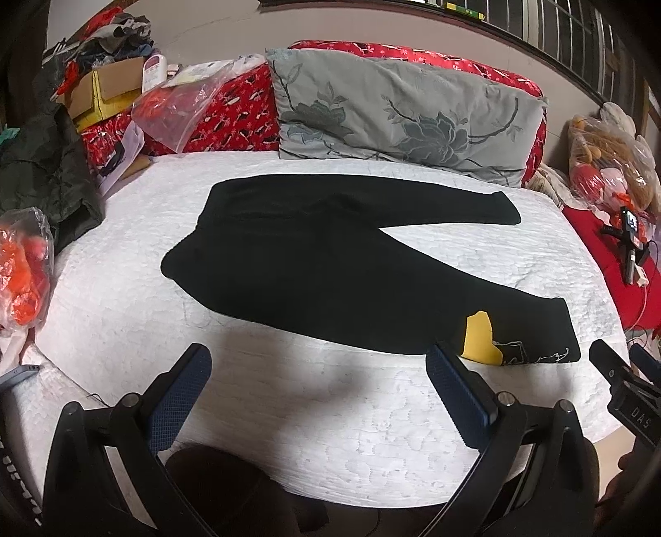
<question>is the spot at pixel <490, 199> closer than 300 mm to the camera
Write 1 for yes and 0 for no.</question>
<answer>0</answer>
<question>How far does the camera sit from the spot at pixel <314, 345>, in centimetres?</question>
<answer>22.9 cm.</answer>
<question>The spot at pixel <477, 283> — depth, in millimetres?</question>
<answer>267 mm.</answer>
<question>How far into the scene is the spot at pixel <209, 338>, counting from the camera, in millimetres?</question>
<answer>230 mm.</answer>
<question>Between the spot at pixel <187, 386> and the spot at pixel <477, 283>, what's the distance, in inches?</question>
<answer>12.1 in.</answer>
